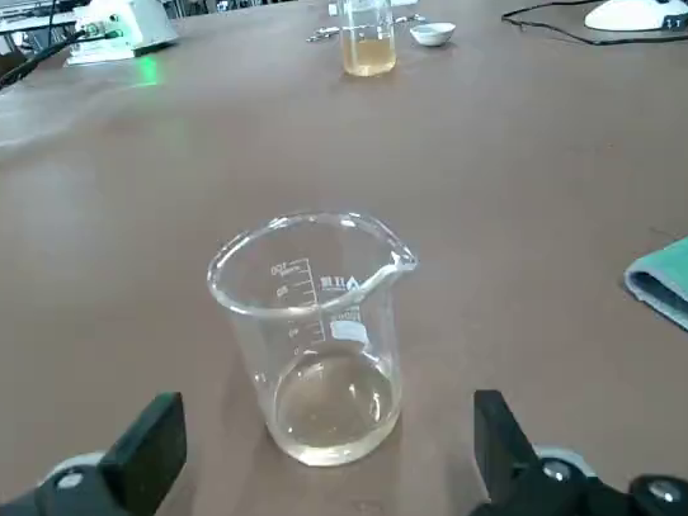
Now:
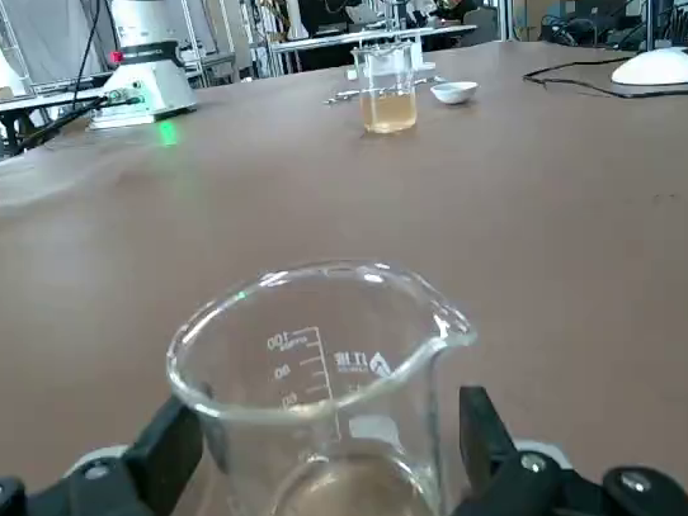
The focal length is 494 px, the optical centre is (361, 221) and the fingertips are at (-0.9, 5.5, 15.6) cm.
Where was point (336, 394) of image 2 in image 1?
[320, 303]
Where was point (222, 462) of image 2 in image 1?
[244, 348]
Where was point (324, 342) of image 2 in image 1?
[312, 270]
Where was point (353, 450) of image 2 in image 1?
[334, 348]
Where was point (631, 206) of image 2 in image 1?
[576, 155]
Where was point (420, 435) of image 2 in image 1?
[382, 334]
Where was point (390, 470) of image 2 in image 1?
[362, 361]
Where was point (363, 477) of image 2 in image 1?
[342, 366]
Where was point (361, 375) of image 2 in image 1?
[339, 292]
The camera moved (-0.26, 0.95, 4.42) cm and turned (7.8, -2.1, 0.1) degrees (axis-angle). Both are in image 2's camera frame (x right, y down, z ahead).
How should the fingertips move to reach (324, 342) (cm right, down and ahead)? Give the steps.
In image 1: (312, 270)
Lens distortion: small
Without the rotation = (312, 270) rotated by (-7.8, 2.1, -0.1) degrees = (329, 339)
Shift in x = 329 - 324 = 5 px, too small to triangulate
Estimated depth ≈ 13.7 cm
Right of the camera = (x - centre x) × depth / focal length = (324 - 361) × 13.7 / 494 = -1.0 cm
Down from the camera = (y - centre y) × depth / focal length = (342 - 221) × 13.7 / 494 = 3.4 cm
From the fingertips = (right, down, depth) - fingertips = (-1.0, 3.4, 13.7) - (-0.9, 5.5, 15.6) = (-0.1, -2.1, -1.9) cm
Would closing now pinch that exact spot? no
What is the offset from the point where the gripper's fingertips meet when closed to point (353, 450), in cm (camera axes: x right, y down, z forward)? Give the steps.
In image 1: (334, 348)
Lens distortion: small, but the shift is too small to rely on once the turn is undone
Estimated depth ≈ 14.5 cm
Right of the camera = (x - centre x) × depth / focal length = (353 - 361) × 14.5 / 494 = -0.2 cm
Down from the camera = (y - centre y) × depth / focal length = (450 - 221) × 14.5 / 494 = 6.7 cm
From the fingertips = (right, down, depth) - fingertips = (-0.2, 6.7, 14.5) - (-0.9, 5.5, 15.6) = (0.7, 1.2, -1.1) cm
Would closing now pinch that exact spot? maybe
